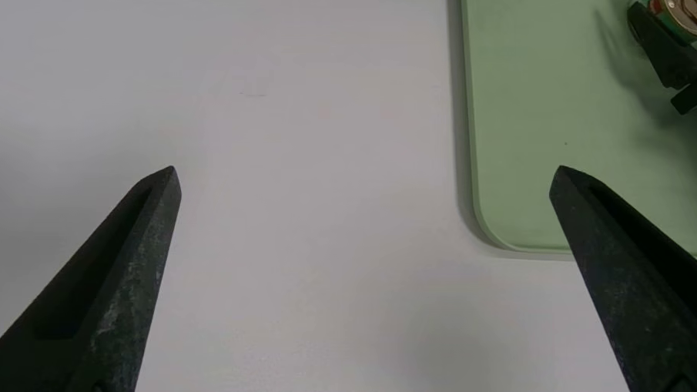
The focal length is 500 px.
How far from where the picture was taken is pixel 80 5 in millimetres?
292

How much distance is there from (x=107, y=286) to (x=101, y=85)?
24.3cm

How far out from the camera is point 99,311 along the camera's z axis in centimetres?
7.8

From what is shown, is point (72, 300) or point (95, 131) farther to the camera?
point (95, 131)

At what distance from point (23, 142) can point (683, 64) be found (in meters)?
0.458

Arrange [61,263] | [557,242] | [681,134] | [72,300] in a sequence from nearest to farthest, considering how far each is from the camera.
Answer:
[72,300] < [61,263] < [557,242] < [681,134]

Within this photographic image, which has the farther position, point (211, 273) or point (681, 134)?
point (681, 134)

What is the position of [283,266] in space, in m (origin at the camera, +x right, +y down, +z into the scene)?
(-0.040, 0.042, 0.298)

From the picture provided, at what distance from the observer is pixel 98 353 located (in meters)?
0.076

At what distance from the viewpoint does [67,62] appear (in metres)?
0.283

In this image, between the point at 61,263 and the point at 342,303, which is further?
the point at 342,303

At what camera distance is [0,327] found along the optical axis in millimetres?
246

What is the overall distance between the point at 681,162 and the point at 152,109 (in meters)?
0.410

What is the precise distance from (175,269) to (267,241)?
0.181 ft

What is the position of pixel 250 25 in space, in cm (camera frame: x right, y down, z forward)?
(-6.5, -11.2, 32.4)

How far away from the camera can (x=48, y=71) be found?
27.9cm

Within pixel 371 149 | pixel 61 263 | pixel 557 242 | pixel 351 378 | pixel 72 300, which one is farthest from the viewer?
pixel 557 242

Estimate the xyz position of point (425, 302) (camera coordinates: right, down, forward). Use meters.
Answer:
(0.049, 0.068, 0.321)

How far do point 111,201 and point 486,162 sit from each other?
0.809 feet

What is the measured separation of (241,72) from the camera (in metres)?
0.315

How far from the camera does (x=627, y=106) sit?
0.410 meters

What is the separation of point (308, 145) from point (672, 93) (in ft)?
1.061

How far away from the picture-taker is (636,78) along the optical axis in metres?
0.420
